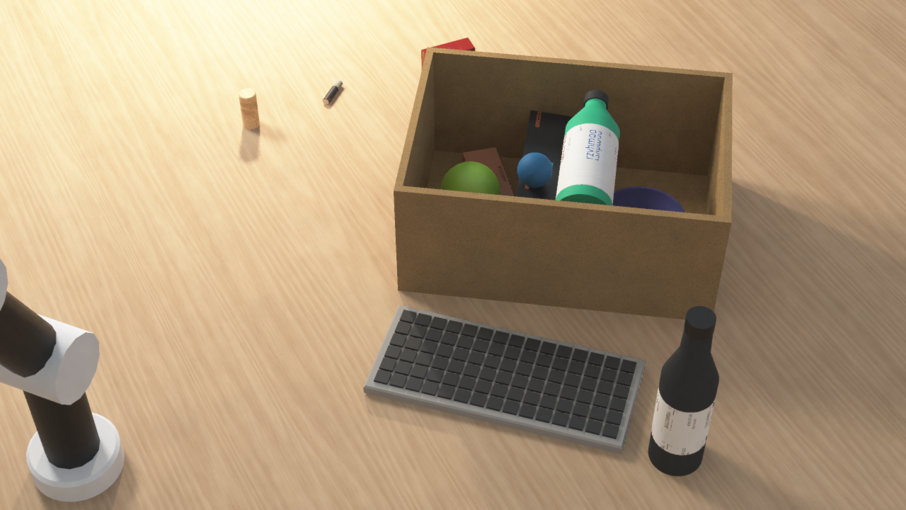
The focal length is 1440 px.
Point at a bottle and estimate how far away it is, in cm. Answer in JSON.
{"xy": [685, 398], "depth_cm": 147.6}
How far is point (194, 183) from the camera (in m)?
1.890
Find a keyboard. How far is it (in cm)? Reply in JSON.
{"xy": [507, 378], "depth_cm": 164.7}
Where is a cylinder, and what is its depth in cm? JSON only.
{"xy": [249, 108], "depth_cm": 193.3}
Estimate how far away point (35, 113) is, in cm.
198.5
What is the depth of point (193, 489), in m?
1.565
